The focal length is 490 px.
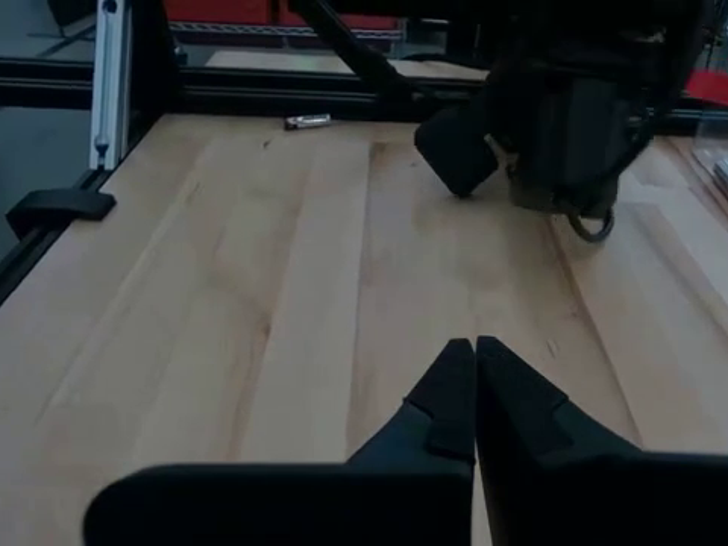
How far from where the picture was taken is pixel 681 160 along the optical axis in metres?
0.429

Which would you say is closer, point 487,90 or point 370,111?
point 487,90

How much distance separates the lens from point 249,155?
42.5cm

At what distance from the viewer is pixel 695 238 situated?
1.108 feet

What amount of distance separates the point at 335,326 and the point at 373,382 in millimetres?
44

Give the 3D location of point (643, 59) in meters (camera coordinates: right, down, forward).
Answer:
(0.139, -0.106, 0.231)

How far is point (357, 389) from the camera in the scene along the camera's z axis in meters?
0.244

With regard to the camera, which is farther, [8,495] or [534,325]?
[534,325]

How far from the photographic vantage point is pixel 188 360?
26.0 cm

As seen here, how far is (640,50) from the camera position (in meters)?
0.231

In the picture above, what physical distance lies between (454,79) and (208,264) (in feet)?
1.085

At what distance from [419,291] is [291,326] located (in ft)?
0.255

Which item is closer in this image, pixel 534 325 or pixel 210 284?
pixel 534 325

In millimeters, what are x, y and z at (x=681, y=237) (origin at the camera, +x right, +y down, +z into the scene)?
(233, -26, 339)

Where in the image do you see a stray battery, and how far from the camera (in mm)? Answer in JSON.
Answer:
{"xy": [308, 119], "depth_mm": 466}

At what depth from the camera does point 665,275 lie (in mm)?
307

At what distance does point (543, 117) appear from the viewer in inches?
9.83

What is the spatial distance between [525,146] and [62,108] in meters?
0.440
